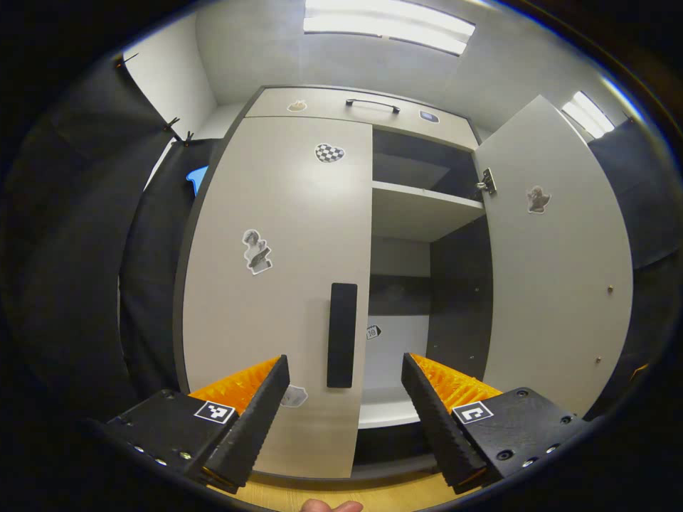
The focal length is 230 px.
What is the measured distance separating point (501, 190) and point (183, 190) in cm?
102.2

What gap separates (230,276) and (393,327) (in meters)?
0.440

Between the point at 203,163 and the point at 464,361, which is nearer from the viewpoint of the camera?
the point at 464,361

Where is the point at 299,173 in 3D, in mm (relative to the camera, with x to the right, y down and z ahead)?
(-62, -137, 312)

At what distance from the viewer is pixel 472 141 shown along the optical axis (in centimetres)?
39.4

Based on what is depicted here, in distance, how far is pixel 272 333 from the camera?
256 mm

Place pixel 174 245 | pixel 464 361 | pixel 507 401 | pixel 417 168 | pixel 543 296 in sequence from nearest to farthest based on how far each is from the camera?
1. pixel 507 401
2. pixel 543 296
3. pixel 464 361
4. pixel 417 168
5. pixel 174 245

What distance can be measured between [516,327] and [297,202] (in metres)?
0.397

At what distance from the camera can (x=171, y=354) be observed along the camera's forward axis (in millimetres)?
552

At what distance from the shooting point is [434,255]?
57.1 centimetres

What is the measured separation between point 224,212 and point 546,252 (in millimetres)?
459

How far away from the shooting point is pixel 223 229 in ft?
0.910

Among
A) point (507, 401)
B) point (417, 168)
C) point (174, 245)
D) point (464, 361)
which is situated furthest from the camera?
point (174, 245)

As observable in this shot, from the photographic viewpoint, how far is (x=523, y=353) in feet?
0.761

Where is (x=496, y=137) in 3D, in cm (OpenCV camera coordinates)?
(29.5, -26.4, 30.7)

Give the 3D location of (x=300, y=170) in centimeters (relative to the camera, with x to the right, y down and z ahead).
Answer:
(-6.2, -14.5, 31.4)

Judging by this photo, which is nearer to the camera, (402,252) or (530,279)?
(530,279)

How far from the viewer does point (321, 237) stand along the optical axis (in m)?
0.292

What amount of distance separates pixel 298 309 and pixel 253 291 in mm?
62

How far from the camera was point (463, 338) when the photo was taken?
40.6 cm

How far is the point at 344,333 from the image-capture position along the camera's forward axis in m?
0.240

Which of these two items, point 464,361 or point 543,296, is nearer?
point 543,296

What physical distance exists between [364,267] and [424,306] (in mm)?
370
